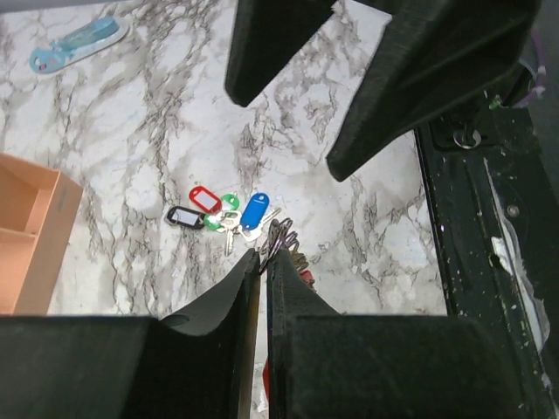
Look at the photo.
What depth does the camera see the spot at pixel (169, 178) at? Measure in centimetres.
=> 42.4
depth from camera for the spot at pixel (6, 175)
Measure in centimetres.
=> 38.9
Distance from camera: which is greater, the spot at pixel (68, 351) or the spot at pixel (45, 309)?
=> spot at pixel (45, 309)
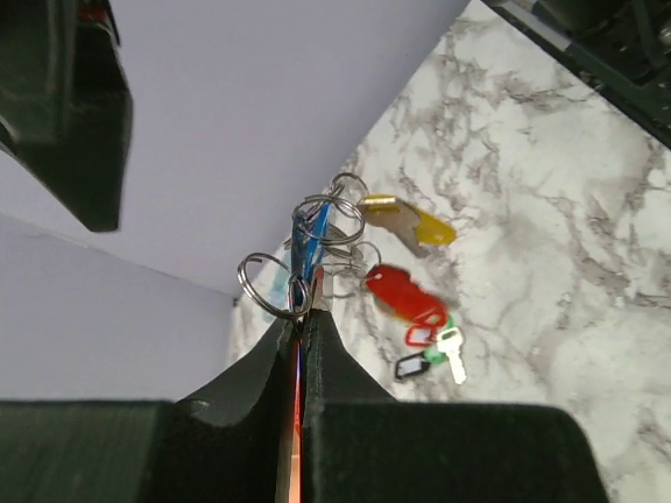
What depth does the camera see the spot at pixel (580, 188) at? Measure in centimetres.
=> 36.6
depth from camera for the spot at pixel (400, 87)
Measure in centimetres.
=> 74.5
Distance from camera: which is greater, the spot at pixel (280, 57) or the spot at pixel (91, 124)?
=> spot at pixel (280, 57)
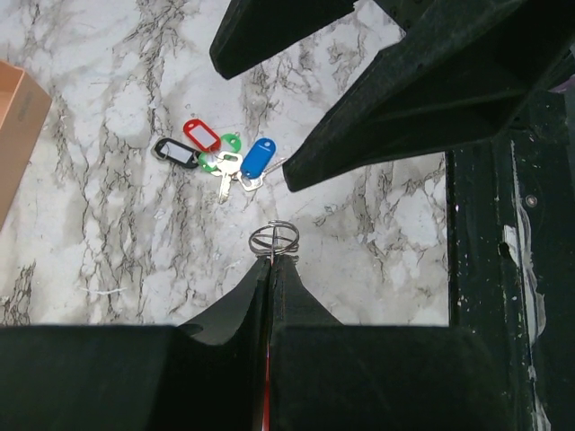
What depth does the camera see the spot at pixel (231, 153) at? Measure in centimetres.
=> 35.0
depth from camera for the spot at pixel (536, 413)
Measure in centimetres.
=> 28.9
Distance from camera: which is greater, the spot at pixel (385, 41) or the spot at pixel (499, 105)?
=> spot at pixel (385, 41)
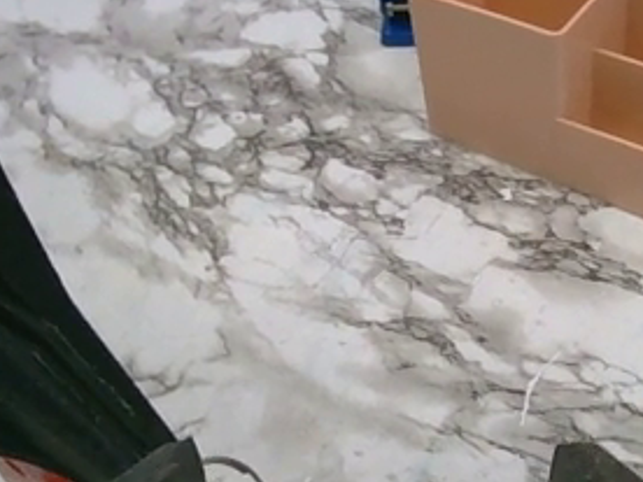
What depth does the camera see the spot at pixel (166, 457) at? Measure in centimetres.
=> 13.5
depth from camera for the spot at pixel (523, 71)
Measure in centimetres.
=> 42.1
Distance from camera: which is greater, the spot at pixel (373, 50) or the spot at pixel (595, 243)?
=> spot at pixel (373, 50)
